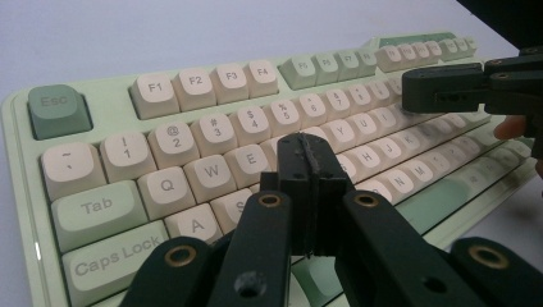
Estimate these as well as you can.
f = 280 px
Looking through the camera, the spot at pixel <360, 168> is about 143 millimeters away.
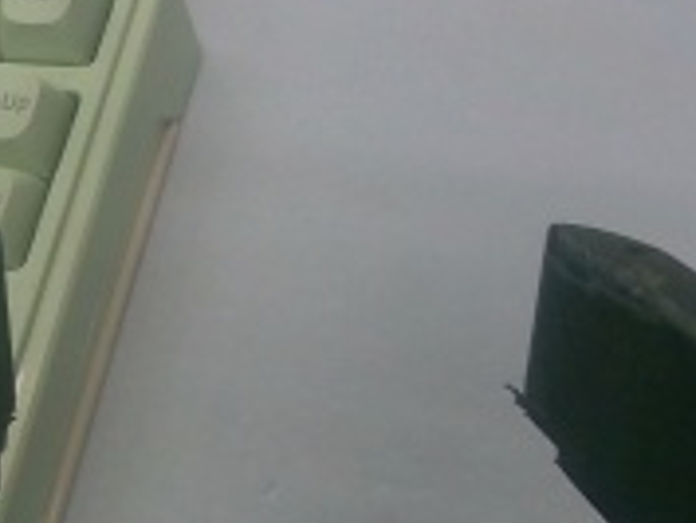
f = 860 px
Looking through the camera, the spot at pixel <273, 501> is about 146 millimeters away.
